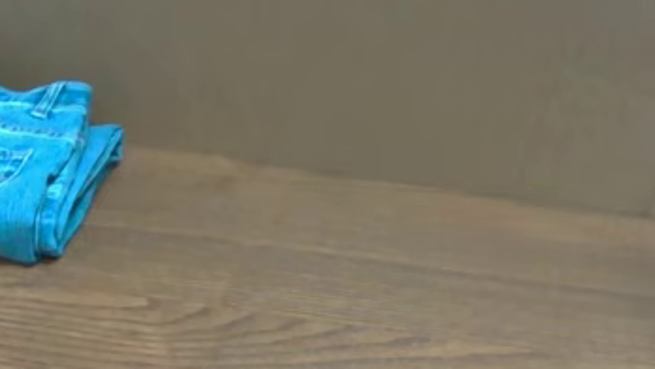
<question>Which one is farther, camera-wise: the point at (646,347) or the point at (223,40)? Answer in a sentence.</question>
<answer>Of the point at (646,347) and the point at (223,40), the one with the larger depth is the point at (223,40).</answer>
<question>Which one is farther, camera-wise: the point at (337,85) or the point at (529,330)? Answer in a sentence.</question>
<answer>Of the point at (337,85) and the point at (529,330), the one with the larger depth is the point at (337,85).</answer>
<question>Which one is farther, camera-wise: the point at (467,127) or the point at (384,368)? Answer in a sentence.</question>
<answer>Of the point at (467,127) and the point at (384,368), the one with the larger depth is the point at (467,127).</answer>
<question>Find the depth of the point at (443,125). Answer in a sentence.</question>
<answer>The estimated depth of the point at (443,125) from the camera is 60.7 cm.</answer>
